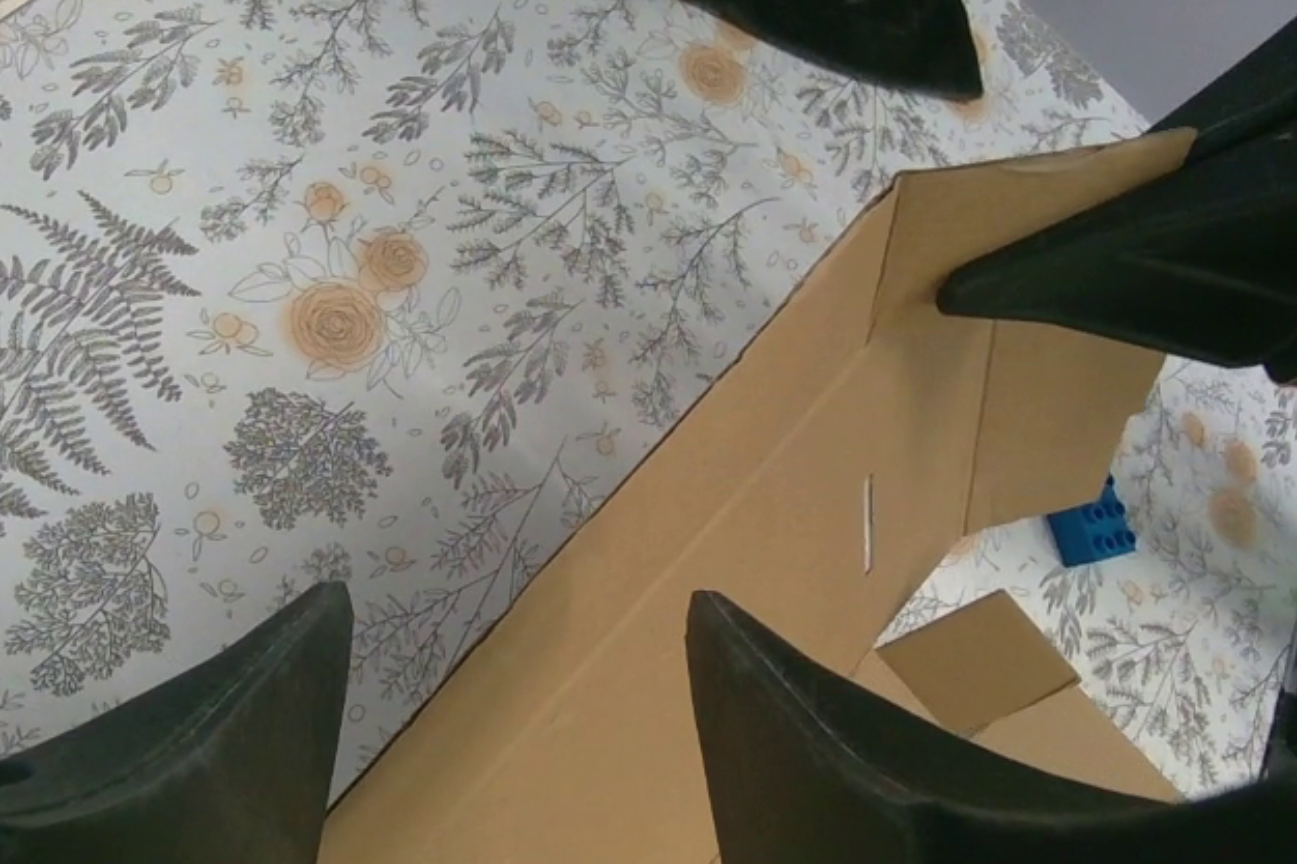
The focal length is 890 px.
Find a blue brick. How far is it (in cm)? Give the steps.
Pixel: (1088, 529)
Endpoints: (1055, 538), (1123, 513)
Apparent size = √((1123 − 1055)² + (538 − 513)²) = 72 px
Real size ≈ 3.7 cm
Depth = focal length × real size ÷ apparent size = 890 × 3.7 ÷ 72 = 45.7 cm
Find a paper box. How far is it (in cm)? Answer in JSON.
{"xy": [900, 427], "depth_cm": 26.3}
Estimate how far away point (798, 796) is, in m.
0.085
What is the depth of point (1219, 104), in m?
0.188
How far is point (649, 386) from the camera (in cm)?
41.6
